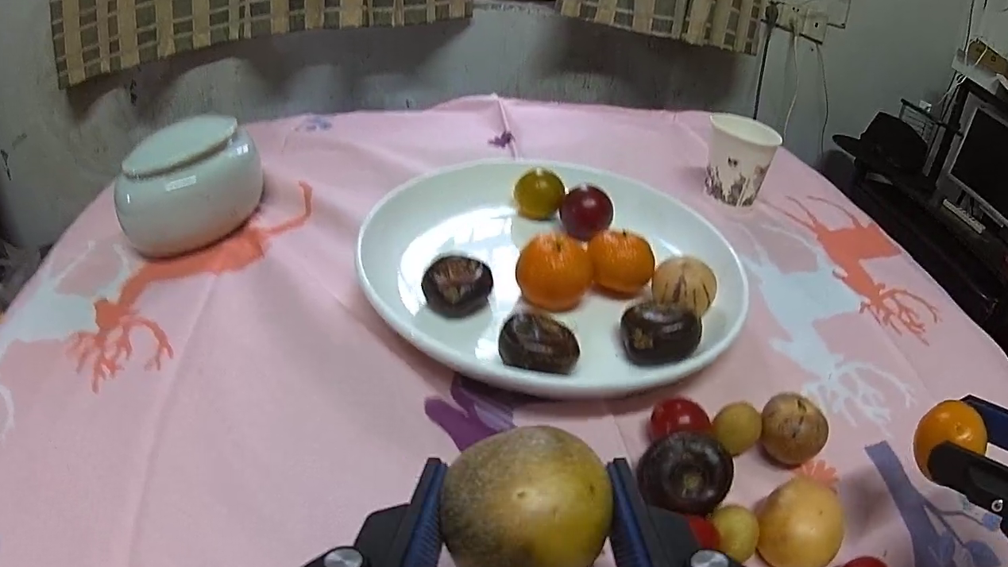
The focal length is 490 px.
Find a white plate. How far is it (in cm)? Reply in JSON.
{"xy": [455, 208], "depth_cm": 36.1}
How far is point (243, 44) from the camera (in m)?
0.730
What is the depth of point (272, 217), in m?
0.359
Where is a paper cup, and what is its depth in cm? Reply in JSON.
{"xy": [743, 147], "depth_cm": 37.9}
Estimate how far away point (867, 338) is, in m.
0.308
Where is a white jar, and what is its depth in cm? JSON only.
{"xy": [191, 183], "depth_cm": 28.8}
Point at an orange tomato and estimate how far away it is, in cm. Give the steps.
Location: (553, 269)
Edge pixels: (515, 271), (592, 271)
Size in pixels = 592 - 515 = 77 px
Physical size: about 4.5 cm
Depth = focal length * physical size / size in pixels = 490 * 4.5 / 77 = 28.6 cm
